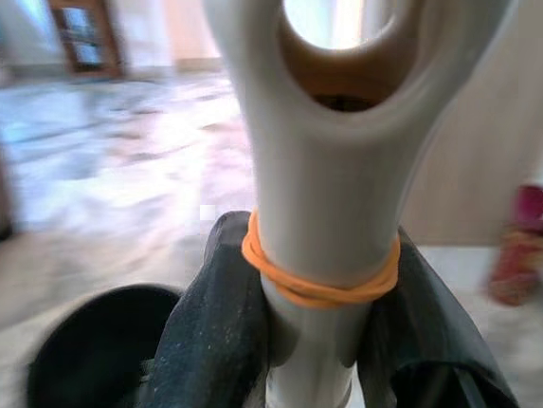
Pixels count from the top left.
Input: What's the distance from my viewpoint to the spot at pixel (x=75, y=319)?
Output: 66 cm
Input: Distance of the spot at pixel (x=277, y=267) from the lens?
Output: 6 cm
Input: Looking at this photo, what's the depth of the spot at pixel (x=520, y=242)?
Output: 86 cm
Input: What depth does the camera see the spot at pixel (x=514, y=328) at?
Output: 90 cm
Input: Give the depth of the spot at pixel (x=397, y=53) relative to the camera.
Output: 6 cm
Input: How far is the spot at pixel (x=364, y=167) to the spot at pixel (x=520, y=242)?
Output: 98 cm
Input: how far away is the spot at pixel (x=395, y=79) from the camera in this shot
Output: 6 cm
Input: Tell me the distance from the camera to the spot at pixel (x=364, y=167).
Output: 6 cm
